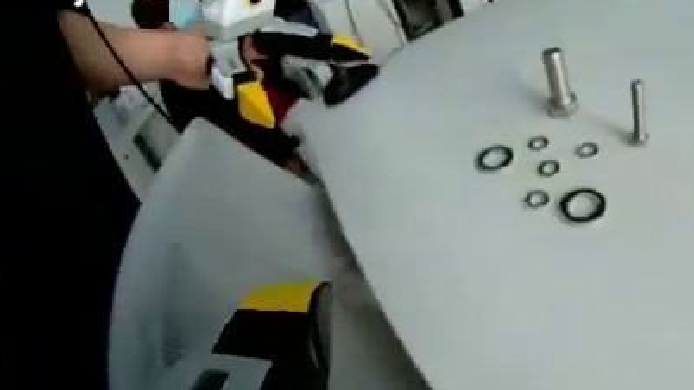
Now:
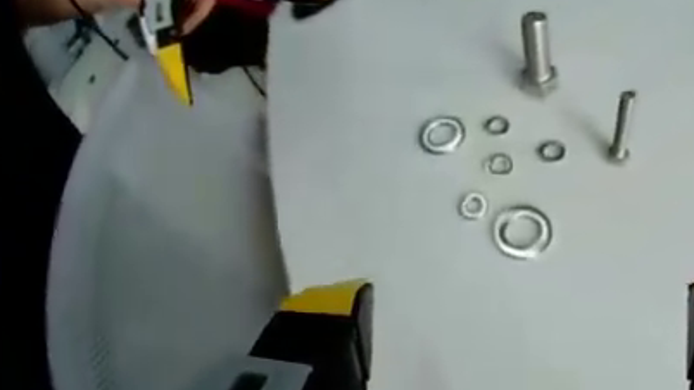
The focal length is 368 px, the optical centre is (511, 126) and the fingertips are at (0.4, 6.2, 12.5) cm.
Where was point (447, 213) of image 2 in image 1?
[514, 208]
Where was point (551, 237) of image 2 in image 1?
[605, 207]
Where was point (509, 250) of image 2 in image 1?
[574, 221]
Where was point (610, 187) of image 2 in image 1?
[640, 165]
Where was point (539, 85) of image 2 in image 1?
[564, 108]
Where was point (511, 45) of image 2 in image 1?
[535, 85]
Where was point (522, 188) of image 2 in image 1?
[571, 179]
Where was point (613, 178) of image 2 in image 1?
[641, 158]
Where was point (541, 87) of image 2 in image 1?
[566, 109]
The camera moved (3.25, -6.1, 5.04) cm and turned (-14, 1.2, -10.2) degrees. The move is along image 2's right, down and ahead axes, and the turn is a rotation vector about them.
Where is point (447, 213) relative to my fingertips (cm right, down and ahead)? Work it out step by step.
Same point in image 1: (514, 208)
Lens distortion: small
With the camera's turn undone = (514, 208) rotated by (14, -1.2, 10.2) degrees = (500, 116)
Disparity in y = 116 - 213 = -97 px
Pixels from centre = 116 - 126 = -10 px
Depth = (focal length · move down - pixels from centre · move ahead) / disparity = (368 · (-6.1) - (-10) · 5.04) / (-97) = (-2244.8 - (-50.4)) / (-97) = -2194.4 / (-97) = 22.6 cm
Right of the camera ≈ -4.0 cm
Down from the camera ≈ 5.5 cm
Offset = (right, down, depth) - fingertips = (-4.0, 5.5, 22.6) - (0.4, 6.2, 12.5) = (-4.4, -0.7, 10.1) cm
Is that point where the fingertips would close? no
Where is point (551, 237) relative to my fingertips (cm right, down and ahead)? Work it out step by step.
Same point in image 1: (605, 207)
Lens distortion: small
With the camera's turn undone = (605, 207) rotated by (14, -1.2, 10.2) degrees = (587, 130)
Disparity in y = 130 - 237 = -107 px
Pixels from centre = 130 - 126 = 4 px
Depth = (focal length · move down - pixels from centre · move ahead) / disparity = (368 · (-6.1) - 4 · 5.04) / (-107) = (-2244.8 - 20.16) / (-107) = -2264.96 / (-107) = 21.2 cm
Right of the camera ≈ 2.4 cm
Down from the camera ≈ 6.6 cm
Offset = (right, down, depth) - fingertips = (2.4, 6.6, 21.2) - (0.4, 6.2, 12.5) = (2.0, 0.4, 8.7) cm
Is that point where the fingertips would close? no
